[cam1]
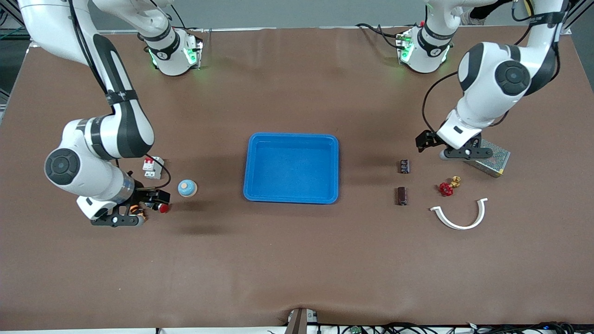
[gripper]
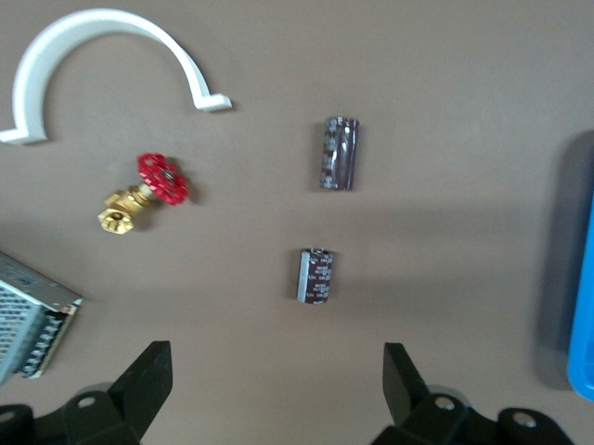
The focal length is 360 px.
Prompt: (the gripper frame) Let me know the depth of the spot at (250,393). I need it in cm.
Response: That's 36.7 centimeters.

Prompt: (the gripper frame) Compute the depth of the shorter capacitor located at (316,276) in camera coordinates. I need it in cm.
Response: Somewhere near 32.2 centimeters.

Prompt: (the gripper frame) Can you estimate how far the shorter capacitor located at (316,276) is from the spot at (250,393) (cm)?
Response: Straight line: 15.0 centimeters.

